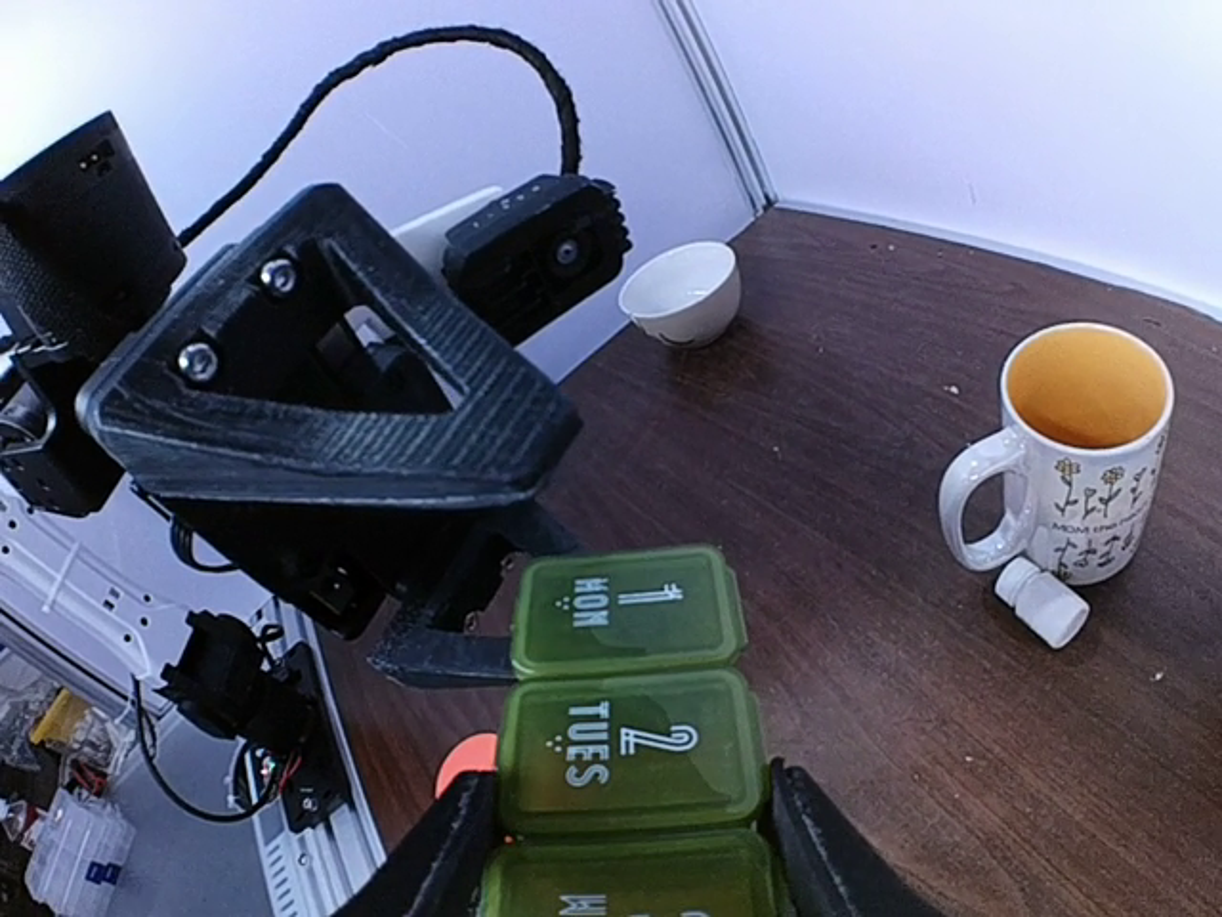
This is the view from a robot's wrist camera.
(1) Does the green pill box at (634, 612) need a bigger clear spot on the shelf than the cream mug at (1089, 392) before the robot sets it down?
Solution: no
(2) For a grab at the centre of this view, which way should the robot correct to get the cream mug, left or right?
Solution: right
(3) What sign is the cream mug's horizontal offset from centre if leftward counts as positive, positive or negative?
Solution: negative
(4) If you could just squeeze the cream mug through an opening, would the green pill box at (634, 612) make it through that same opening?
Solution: yes
